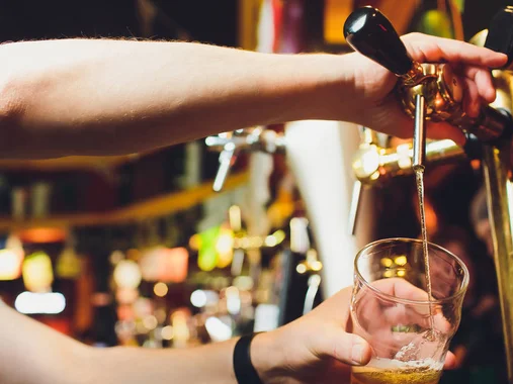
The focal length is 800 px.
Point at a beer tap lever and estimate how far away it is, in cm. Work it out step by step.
Location: (380, 43)
Edges: (350, 14), (419, 81)
Apparent size = √((419 - 350)² + (81 - 14)²) = 96 px
Actual size ≈ 7.3 cm
Distance from the camera = focal length · actual size / apparent size = 800 · 7.3 / 96 = 60.8 cm
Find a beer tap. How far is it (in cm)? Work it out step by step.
Location: (419, 77)
Edges: (348, 18), (496, 137)
Apparent size = √((496 - 348)² + (137 - 18)²) = 190 px
Actual size ≈ 16.1 cm
Distance from the camera = focal length · actual size / apparent size = 800 · 16.1 / 190 = 67.8 cm
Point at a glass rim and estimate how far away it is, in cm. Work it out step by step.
Location: (412, 300)
Edges: (354, 262), (467, 282)
Apparent size = √((467 - 354)² + (282 - 262)²) = 115 px
Actual size ≈ 9.6 cm
Distance from the camera = focal length · actual size / apparent size = 800 · 9.6 / 115 = 66.8 cm
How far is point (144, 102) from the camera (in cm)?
68.5
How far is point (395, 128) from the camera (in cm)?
78.0
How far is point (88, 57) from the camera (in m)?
0.694
